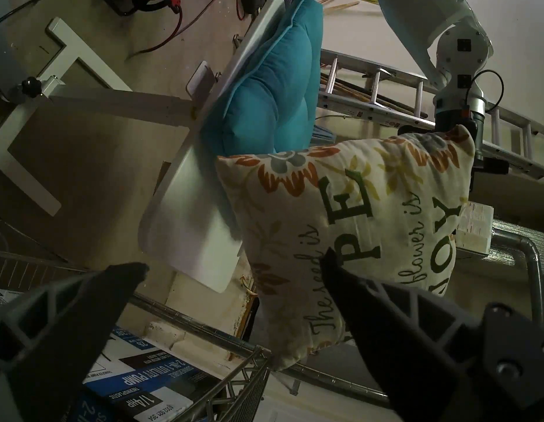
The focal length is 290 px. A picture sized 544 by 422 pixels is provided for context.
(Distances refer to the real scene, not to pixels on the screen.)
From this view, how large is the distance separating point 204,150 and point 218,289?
1.309 ft

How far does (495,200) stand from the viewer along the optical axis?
215.3cm

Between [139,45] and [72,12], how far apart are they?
1.200 feet

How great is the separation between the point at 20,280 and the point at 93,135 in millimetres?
831

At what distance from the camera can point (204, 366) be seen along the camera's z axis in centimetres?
170.7

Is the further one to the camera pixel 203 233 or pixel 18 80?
pixel 18 80

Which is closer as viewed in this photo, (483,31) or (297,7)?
(483,31)

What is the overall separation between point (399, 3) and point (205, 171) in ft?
1.32

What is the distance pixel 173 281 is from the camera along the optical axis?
203.9 centimetres

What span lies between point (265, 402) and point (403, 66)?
255.9 cm

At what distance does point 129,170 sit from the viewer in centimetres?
129.8

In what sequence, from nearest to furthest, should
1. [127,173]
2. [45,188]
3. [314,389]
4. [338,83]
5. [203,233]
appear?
[203,233] → [45,188] → [127,173] → [314,389] → [338,83]

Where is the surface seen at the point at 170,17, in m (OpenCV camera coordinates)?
(-0.493, -0.978, 1.260)

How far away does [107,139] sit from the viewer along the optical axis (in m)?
1.11

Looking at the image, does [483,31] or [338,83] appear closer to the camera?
[483,31]

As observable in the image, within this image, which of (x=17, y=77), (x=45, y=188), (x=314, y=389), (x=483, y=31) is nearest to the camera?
(x=483, y=31)

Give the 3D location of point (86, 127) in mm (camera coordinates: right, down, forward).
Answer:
(-725, -329, 987)

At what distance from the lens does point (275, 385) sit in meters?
1.75

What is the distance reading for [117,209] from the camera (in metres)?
1.28

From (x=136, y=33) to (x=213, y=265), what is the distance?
1.11 metres

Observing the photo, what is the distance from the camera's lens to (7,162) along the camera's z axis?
710mm

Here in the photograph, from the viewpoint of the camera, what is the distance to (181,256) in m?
0.48

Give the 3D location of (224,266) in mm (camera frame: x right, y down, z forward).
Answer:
(-117, 139, 712)
